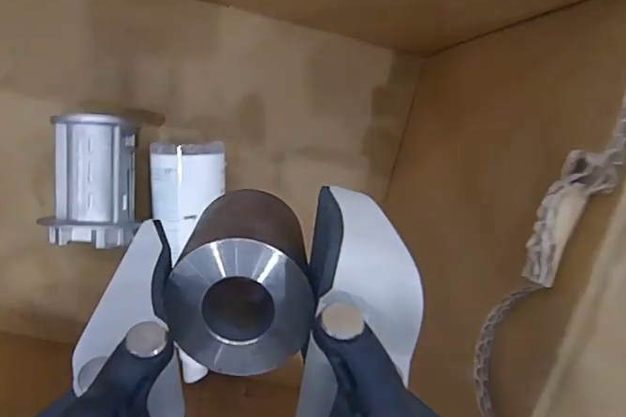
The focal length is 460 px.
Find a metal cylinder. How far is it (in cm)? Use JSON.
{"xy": [94, 147], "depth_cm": 21.9}
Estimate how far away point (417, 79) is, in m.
0.267
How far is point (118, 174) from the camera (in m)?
0.227
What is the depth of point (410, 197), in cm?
25.0
